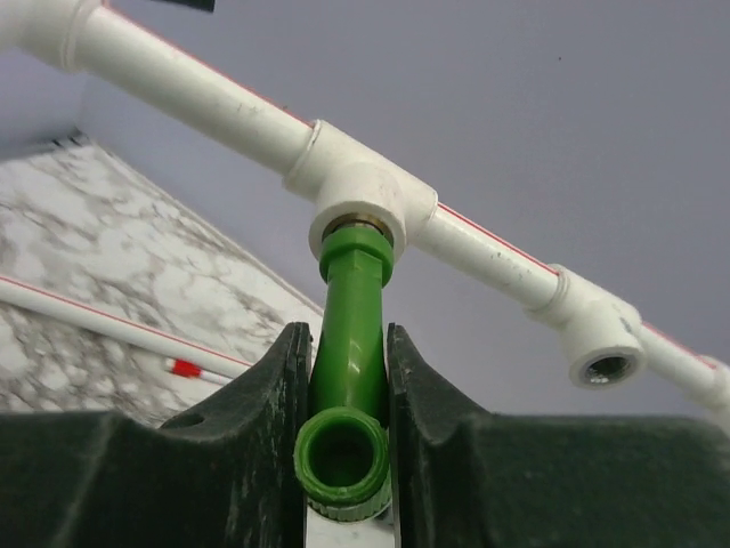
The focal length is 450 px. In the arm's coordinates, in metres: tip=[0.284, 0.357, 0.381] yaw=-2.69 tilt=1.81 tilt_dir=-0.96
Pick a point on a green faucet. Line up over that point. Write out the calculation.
Green faucet: pixel (351, 331)
Spot straight below the gripper: (351, 335)
Offset right in the image: about -0.007 m
Offset up in the image: about -0.015 m
Image right, in the arm's axes = (cos(yaw), sin(yaw)) = (cos(-2.69), sin(-2.69)) = (-0.900, -0.436)
Image up, in the arm's axes = (-sin(yaw), cos(yaw)) = (0.436, -0.900)
Move = offset right * image right + offset up * image up = -0.007 * (-0.900, -0.436) + (-0.015) * (0.436, -0.900) = (0.000, 0.017) m
Target = tip + move = (0.284, 0.357) + (0.000, 0.017) = (0.284, 0.374) m
Distance to move = sqrt(0.000^2 + 0.017^2) = 0.017 m
Already lined up (within 0.02 m)? 0.017 < 0.02, so yes
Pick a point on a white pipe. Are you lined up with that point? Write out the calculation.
White pipe: pixel (170, 69)
Spot straight below the gripper: (351, 335)
Offset right in the image: about -0.096 m
Offset up in the image: about 0.066 m
Image right, in the arm's axes = (cos(yaw), sin(yaw)) = (cos(-2.69), sin(-2.69)) = (-0.900, -0.436)
Image up, in the arm's axes = (-sin(yaw), cos(yaw)) = (0.436, -0.900)
Move = offset right * image right + offset up * image up = -0.096 * (-0.900, -0.436) + 0.066 * (0.436, -0.900) = (0.115, -0.018) m
Target = tip + move = (0.284, 0.357) + (0.115, -0.018) = (0.399, 0.339) m
Distance to move = sqrt(0.115^2 + (-0.018)^2) = 0.116 m
Lined up (within 0.02 m)? 0.116 >= 0.02, so no
